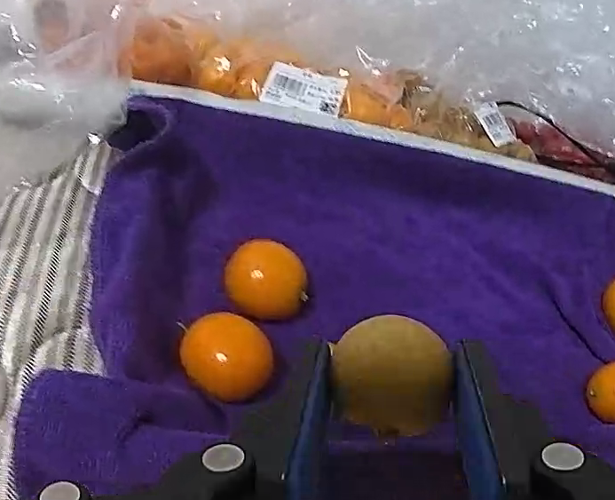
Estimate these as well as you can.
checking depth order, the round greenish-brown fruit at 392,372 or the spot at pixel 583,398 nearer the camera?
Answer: round greenish-brown fruit at 392,372
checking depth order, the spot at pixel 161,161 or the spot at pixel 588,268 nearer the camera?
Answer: spot at pixel 161,161
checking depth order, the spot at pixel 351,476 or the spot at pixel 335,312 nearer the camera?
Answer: spot at pixel 351,476
